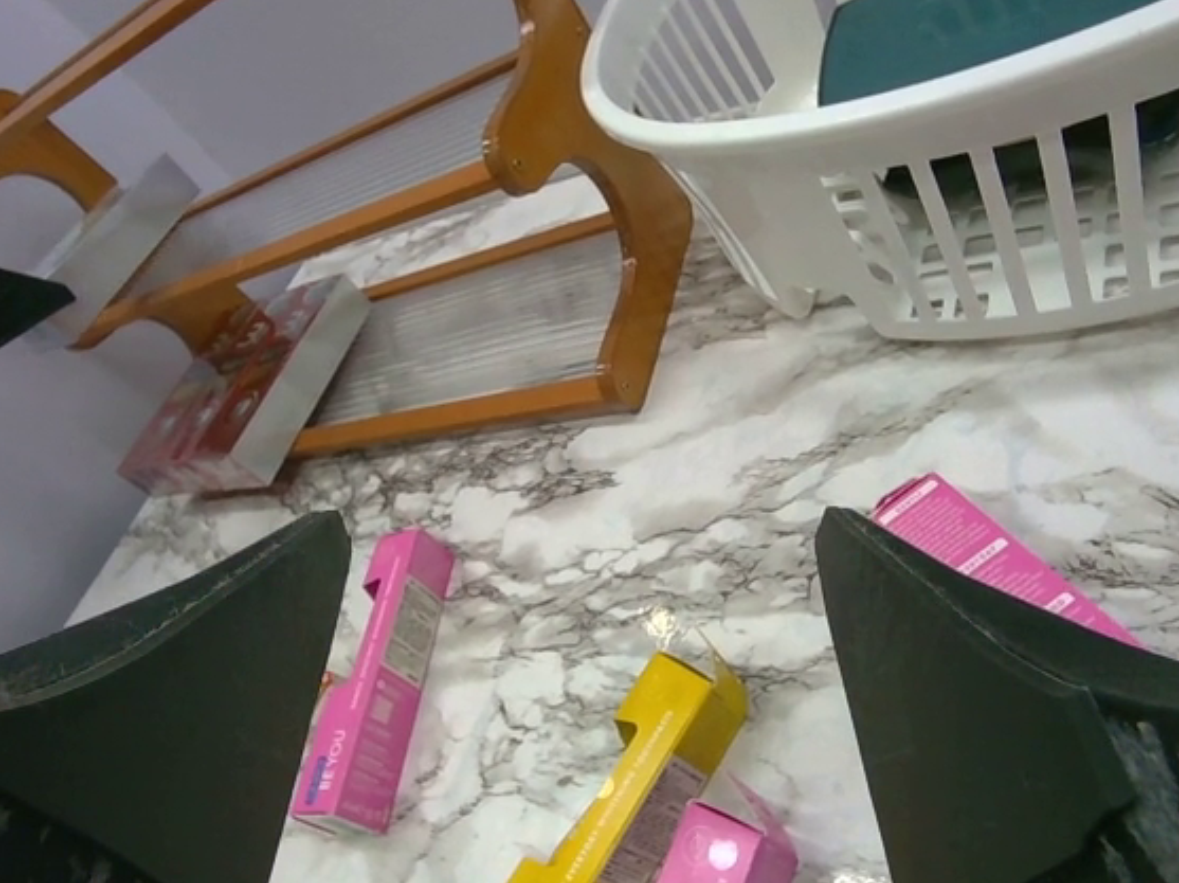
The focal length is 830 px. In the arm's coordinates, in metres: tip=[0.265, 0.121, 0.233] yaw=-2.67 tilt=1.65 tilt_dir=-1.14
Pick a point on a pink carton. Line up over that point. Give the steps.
Pink carton: pixel (348, 776)
Where the gripper would land: (915, 870)
Offset right in the image ≈ -0.245 m
Offset up in the image ≈ 0.070 m
Image right, in the arm's axes = (cos(yaw), sin(yaw)) = (cos(-2.67), sin(-2.67)) = (-0.891, -0.454)
Image up, in the arm's axes = (-sin(yaw), cos(yaw)) = (0.454, -0.891)
Move = offset right × image right + offset up × image up = -0.245 × (-0.891, -0.454) + 0.070 × (0.454, -0.891) = (0.250, 0.049) m
Target = tip + move = (0.265, 0.121) + (0.250, 0.049) = (0.515, 0.170) m
Distance to move = √(0.250² + 0.049²) = 0.255 m
Lined up before moving (within 0.02 m)? 0.255 ≥ 0.02, so no
